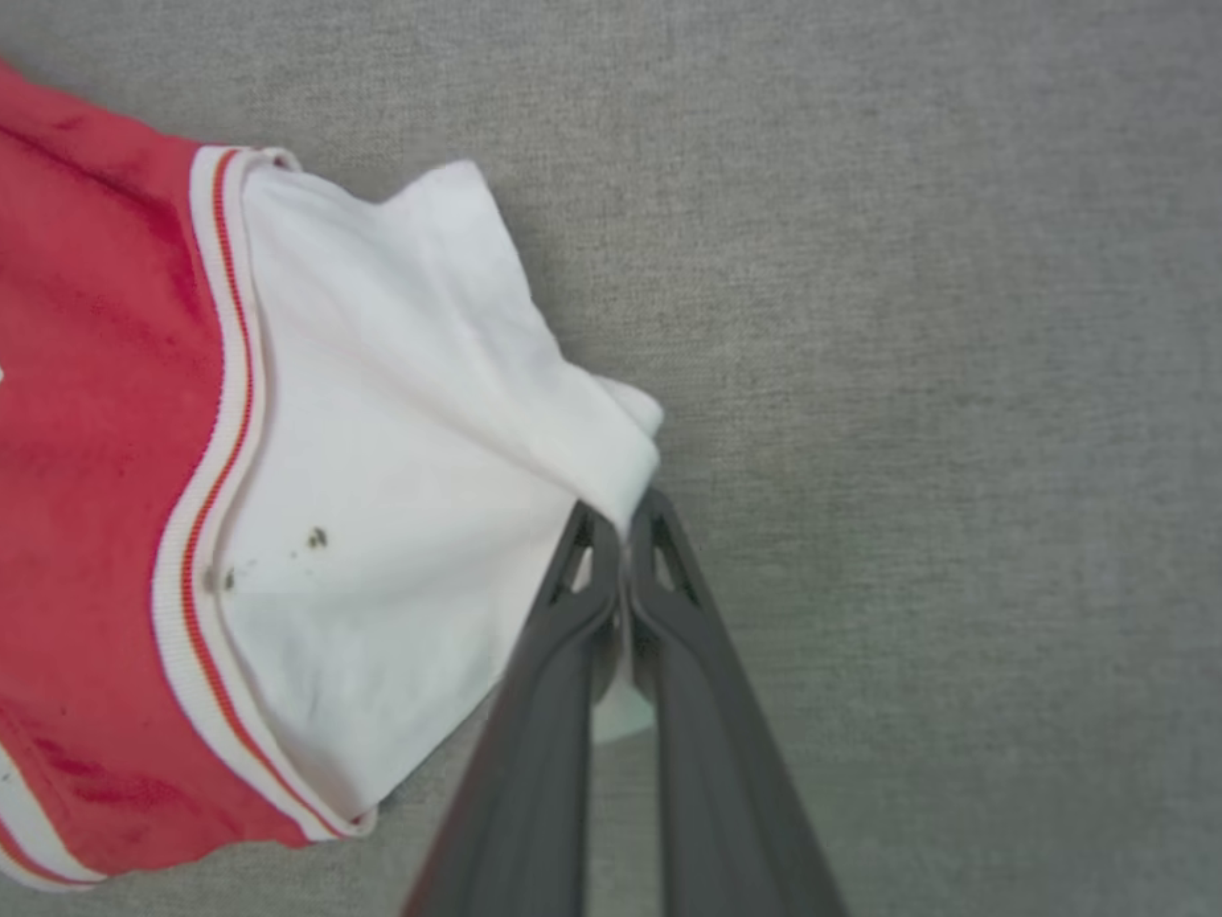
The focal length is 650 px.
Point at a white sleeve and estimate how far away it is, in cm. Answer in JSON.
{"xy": [441, 432], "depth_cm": 12.5}
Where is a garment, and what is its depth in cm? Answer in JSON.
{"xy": [29, 299], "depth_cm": 16.2}
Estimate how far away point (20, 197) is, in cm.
16.4
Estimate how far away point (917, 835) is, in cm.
13.4
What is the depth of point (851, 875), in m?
0.135
